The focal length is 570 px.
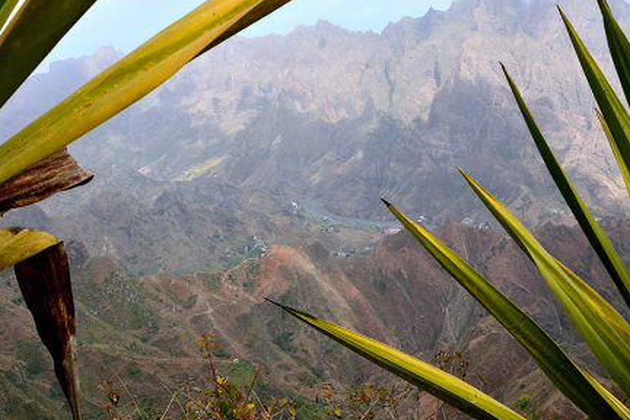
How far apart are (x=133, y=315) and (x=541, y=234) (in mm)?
32617

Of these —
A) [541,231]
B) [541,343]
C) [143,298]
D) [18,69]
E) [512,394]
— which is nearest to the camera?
[18,69]

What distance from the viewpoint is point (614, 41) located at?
1040mm

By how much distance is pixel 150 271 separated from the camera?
75269 millimetres

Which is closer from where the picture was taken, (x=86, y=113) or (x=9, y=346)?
(x=86, y=113)

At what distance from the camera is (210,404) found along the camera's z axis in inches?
74.7

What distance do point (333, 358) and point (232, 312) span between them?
304 inches

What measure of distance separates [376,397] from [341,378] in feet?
121

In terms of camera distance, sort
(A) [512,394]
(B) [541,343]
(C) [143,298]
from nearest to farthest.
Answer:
(B) [541,343]
(A) [512,394]
(C) [143,298]

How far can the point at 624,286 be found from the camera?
119 centimetres

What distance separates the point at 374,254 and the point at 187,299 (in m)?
22.0

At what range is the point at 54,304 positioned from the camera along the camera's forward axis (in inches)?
25.7

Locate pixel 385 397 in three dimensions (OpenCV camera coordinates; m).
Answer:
(0.26, 0.70, 2.07)

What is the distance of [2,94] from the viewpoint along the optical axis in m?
0.58

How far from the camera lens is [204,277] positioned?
42244 millimetres

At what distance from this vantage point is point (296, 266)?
1842 inches

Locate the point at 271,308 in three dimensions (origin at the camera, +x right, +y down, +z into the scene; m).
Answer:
(-3.08, 7.12, 40.79)

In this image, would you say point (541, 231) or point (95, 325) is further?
point (541, 231)

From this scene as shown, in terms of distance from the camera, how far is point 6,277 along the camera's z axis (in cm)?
3354

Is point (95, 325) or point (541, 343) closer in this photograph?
point (541, 343)

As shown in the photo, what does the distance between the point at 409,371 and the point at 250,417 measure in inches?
29.3

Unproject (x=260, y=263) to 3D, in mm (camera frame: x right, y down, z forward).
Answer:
(-4333, 4283, 45391)

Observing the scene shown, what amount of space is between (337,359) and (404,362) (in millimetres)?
39806
